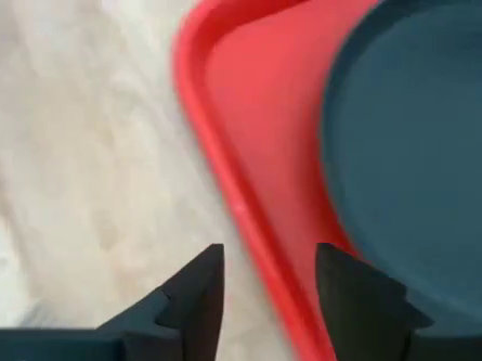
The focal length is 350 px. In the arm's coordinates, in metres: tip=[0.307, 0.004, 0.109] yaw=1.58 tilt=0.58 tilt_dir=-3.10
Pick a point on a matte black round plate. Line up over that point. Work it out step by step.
Matte black round plate: at (451, 126)
Spot straight below the gripper: (255, 265)
Offset right in the image ≈ 0.137 m
Offset up in the image ≈ 0.095 m
Image right, in the arm's axes = (cos(yaw), sin(yaw)) = (cos(1.58), sin(1.58)) = (-0.009, 1.000)
Image up, in the arm's axes = (-sin(yaw), cos(yaw)) = (-1.000, -0.009)
Move = offset right × image right + offset up × image up = 0.137 × (-0.009, 1.000) + 0.095 × (-1.000, -0.009) = (-0.096, 0.136) m
Goal = tip + move = (0.307, 0.004) + (-0.096, 0.136) = (0.211, 0.140) m
Distance to move = √((-0.096)² + 0.136²) = 0.166 m
Lined up before moving (within 0.02 m)? 0.166 ≥ 0.02, so no
